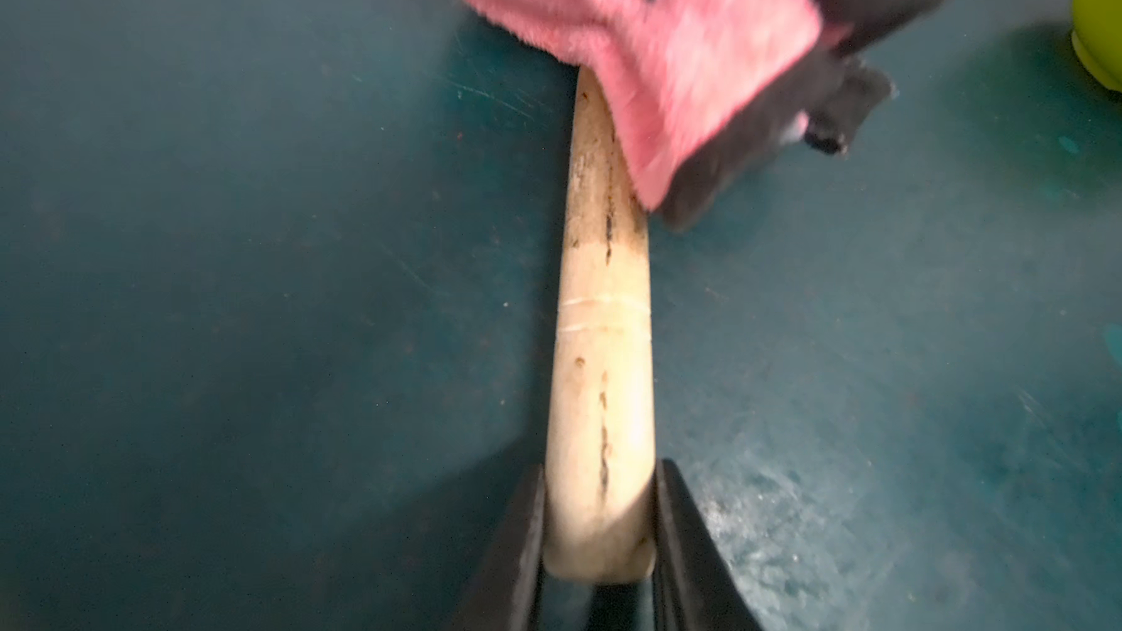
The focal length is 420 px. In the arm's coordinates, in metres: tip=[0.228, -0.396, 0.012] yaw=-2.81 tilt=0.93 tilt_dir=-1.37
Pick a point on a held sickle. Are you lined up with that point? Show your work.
Held sickle: pixel (604, 348)
Spot straight below the gripper: (597, 495)
Offset right in the picture ≈ -0.002 m
Offset up in the picture ≈ 0.027 m
Picture right, in the arm's axes = (cos(yaw), sin(yaw)) = (cos(-2.81), sin(-2.81)) = (-0.946, -0.326)
Picture up, in the arm's axes = (-sin(yaw), cos(yaw)) = (0.326, -0.946)
Move = offset right × picture right + offset up × picture up = -0.002 × (-0.946, -0.326) + 0.027 × (0.326, -0.946) = (0.011, -0.025) m
New position = tip + move = (0.228, -0.396) + (0.011, -0.025) = (0.239, -0.421) m
Length of the move = √(0.011² + (-0.025)²) = 0.027 m
Lined up (within 0.02 m)? 0.027 ≥ 0.02, so no
